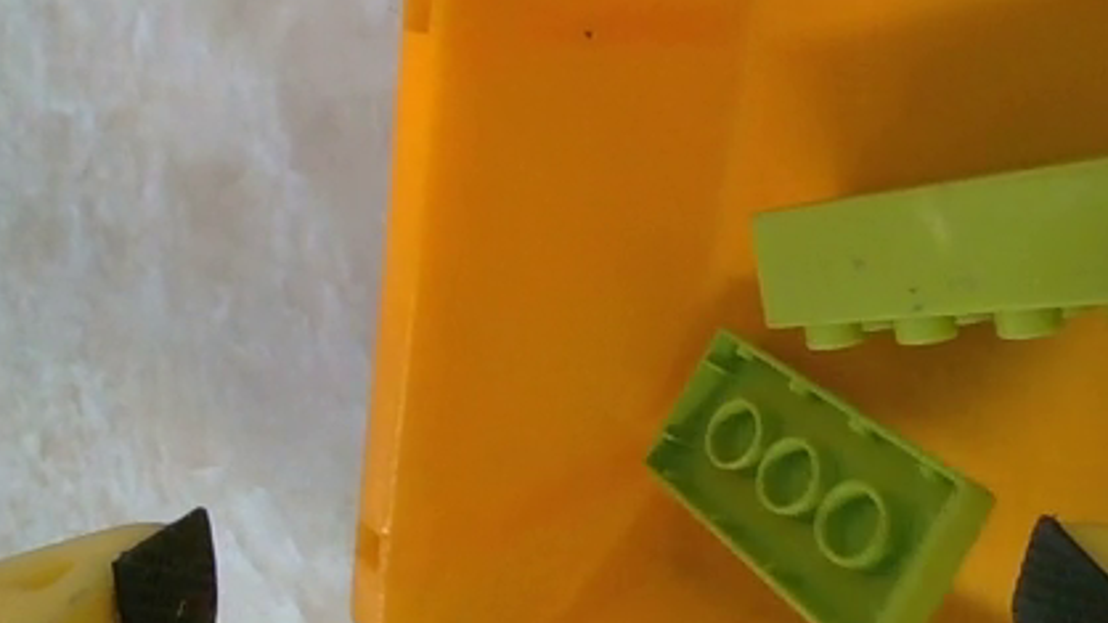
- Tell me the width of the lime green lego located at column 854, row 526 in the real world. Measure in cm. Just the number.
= 3.3
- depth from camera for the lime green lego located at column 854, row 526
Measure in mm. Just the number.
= 174
